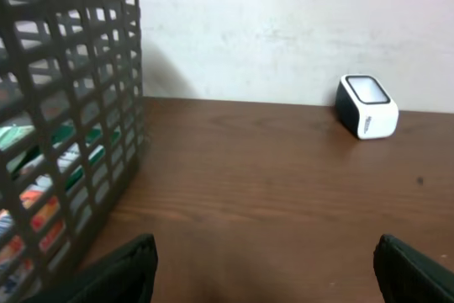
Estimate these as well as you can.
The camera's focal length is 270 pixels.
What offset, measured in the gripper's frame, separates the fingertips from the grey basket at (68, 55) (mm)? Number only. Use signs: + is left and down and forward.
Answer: +144, -48, +140
